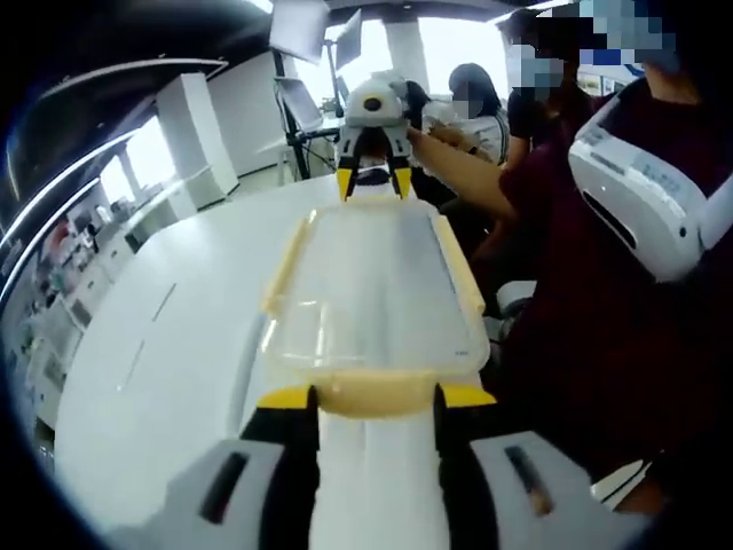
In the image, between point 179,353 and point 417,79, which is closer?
point 179,353

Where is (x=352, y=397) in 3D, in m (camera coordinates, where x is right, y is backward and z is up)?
(-0.010, -0.109, -0.062)

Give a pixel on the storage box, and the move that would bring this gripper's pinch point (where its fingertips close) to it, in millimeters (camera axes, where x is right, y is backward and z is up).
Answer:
[372, 287], offset (3, -60, 40)

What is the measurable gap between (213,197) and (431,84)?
4460 mm

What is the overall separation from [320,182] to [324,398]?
2.286 feet

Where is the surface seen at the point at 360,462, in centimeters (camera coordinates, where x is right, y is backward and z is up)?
(-1.1, -16.9, -17.0)

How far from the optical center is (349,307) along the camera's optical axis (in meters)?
0.170

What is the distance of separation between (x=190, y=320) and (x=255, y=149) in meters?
5.147

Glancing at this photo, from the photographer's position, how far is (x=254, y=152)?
420.8cm

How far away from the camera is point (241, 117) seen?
363.2 centimetres

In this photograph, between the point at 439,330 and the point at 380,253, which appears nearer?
the point at 439,330

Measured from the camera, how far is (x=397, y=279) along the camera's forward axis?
19.1cm

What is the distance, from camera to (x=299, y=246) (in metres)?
0.212

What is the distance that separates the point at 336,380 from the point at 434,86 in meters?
5.026

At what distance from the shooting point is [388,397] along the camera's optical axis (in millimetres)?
109

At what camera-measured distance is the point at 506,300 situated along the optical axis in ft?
1.640

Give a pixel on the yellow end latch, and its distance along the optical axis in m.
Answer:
(376, 390), 0.109 m

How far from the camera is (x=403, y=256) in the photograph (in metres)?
0.210

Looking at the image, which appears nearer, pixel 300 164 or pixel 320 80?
pixel 300 164
